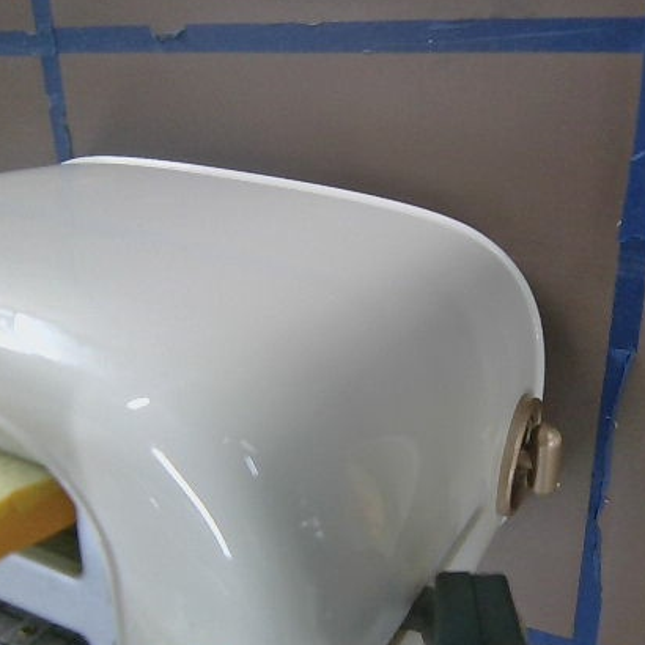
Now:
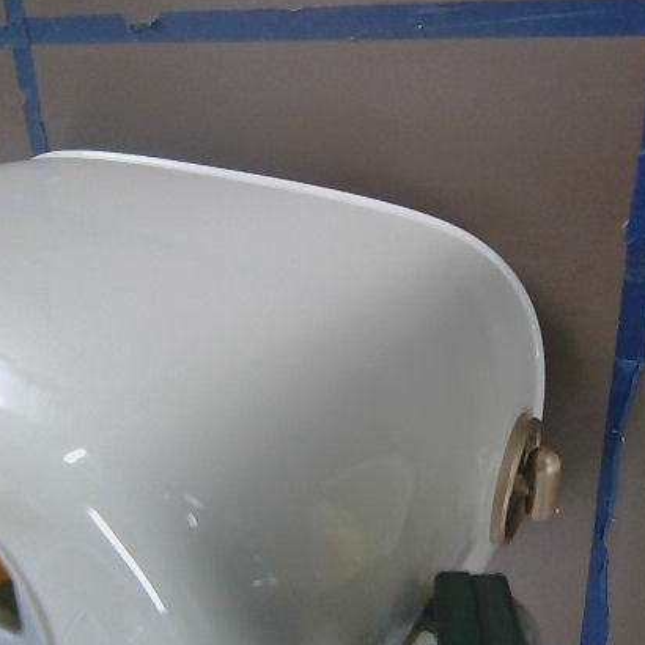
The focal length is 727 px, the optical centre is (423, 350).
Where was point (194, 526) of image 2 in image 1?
[252, 469]
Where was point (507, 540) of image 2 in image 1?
[512, 511]
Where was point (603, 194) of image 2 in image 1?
[598, 196]
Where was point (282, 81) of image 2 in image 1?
[300, 89]
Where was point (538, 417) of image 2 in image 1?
[539, 397]
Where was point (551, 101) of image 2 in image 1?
[551, 111]
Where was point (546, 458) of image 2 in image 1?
[548, 433]
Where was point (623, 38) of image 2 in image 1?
[617, 54]
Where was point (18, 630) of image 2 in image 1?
[79, 573]
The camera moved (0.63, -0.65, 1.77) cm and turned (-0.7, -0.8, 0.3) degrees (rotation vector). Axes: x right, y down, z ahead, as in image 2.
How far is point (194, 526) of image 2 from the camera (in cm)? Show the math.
Same point in image 1: (252, 469)
Lens distortion: small
With the camera's turn undone = (252, 469) rotated by (0.7, 0.8, -0.3) degrees = (264, 460)
Disparity in x = 264 - 194 = 70 px
Pixels from centre = 264 - 423 = -159 px
Depth = (focal length * move right - pixels from centre * move ahead) / disparity = (727 * 0.63 - (-159) * 1.77) / 70 = (458.01 - (-281.43)) / 70 = 739.44 / 70 = 10.6 cm
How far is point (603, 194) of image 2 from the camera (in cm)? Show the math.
Same point in image 1: (598, 196)
Lens distortion: small
With the camera's turn undone = (598, 196) rotated by (0.7, 0.8, -0.3) degrees = (608, 185)
Disparity in y = 185 - 194 = -9 px, too small to triangulate
Depth: about 21.9 cm
